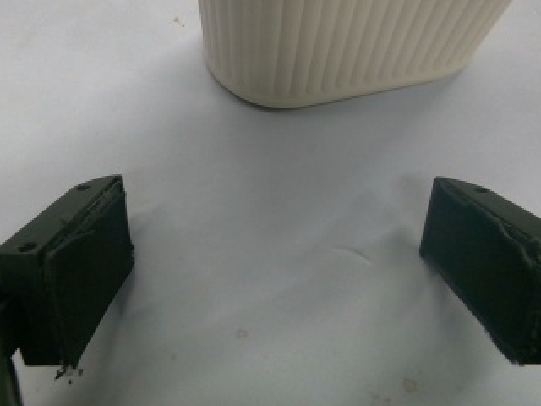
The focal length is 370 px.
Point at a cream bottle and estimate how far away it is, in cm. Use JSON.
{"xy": [344, 43], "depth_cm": 10.1}
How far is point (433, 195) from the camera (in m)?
0.087
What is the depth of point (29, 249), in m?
0.060
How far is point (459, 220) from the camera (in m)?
0.078
